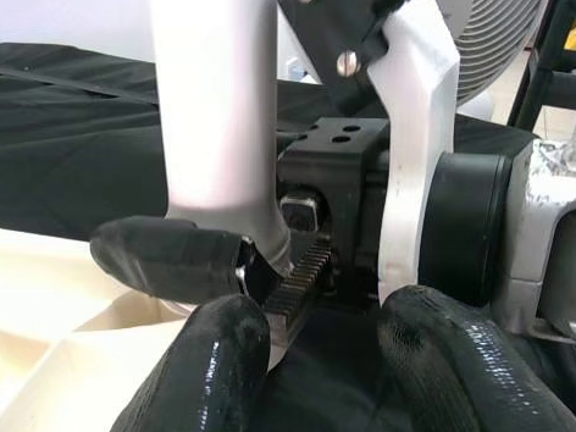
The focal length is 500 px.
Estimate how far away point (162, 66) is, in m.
0.155
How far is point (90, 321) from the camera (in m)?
0.178
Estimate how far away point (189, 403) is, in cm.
6.3
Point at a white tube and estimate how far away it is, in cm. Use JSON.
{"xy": [214, 34], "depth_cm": 14.2}
